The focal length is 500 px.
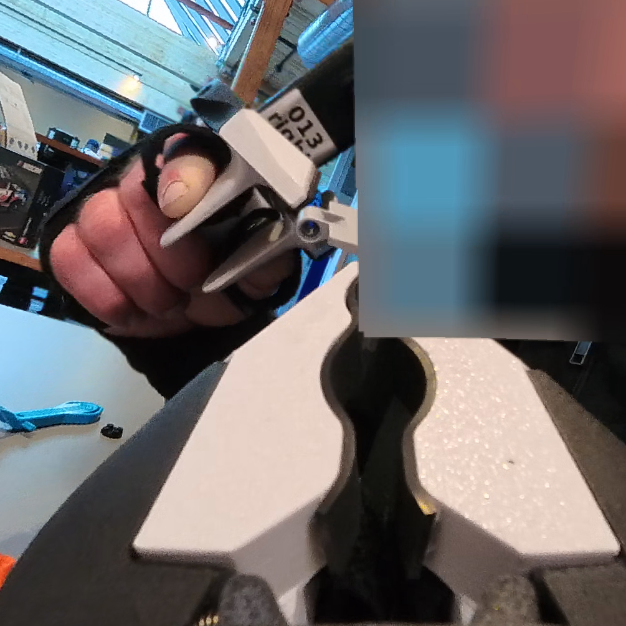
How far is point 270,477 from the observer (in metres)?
0.074

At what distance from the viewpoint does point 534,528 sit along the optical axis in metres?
0.062

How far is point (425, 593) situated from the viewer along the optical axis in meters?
0.251

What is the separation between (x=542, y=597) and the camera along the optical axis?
0.180 feet

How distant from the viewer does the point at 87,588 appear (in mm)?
64

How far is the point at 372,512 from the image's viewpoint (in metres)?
0.314

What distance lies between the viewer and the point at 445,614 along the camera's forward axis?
0.234 metres
